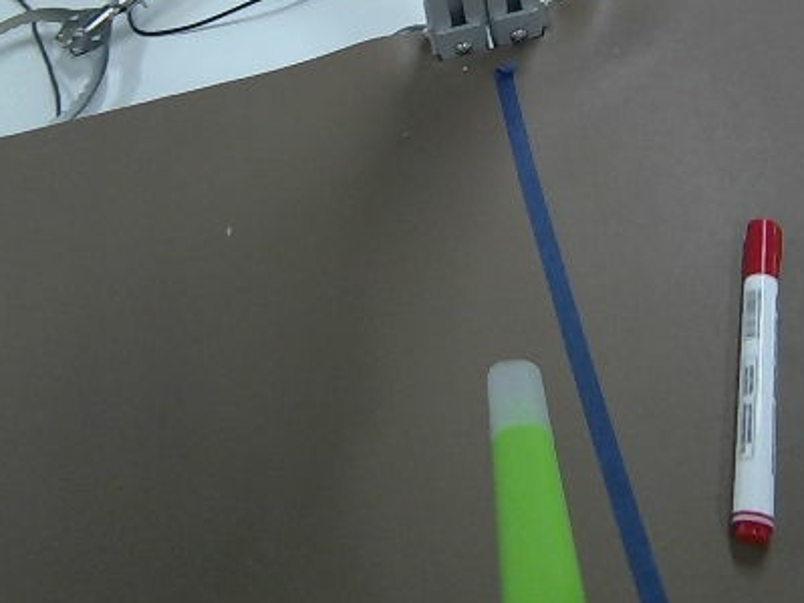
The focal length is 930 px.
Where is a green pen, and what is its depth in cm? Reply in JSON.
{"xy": [543, 589], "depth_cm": 17.1}
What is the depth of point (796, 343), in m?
0.413
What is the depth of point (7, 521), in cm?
40.7
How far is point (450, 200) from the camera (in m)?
0.484
